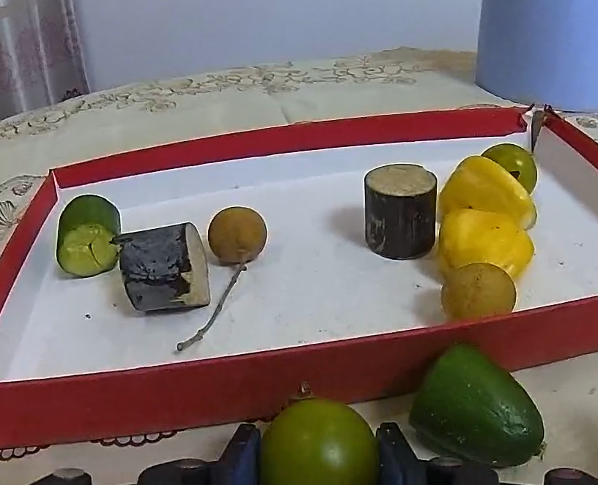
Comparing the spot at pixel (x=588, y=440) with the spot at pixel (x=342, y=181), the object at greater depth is the spot at pixel (x=342, y=181).
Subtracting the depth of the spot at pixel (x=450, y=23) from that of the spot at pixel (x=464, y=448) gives -951 mm.
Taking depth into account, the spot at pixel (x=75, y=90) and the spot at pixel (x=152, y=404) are 1308 mm apart.
